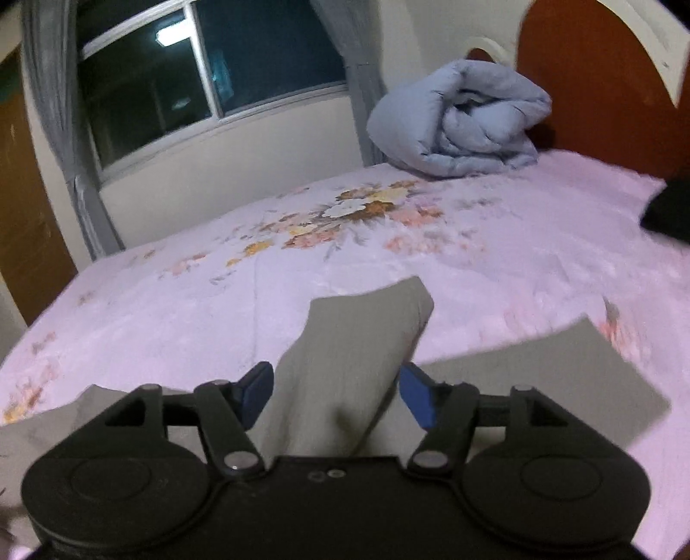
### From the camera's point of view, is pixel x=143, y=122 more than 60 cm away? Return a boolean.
true

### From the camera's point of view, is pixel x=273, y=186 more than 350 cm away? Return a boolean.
false

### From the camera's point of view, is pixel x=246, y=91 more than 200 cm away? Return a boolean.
false

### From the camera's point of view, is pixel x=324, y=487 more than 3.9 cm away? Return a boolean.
true

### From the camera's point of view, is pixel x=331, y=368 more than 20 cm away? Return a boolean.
true

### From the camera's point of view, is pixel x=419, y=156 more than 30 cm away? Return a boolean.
true

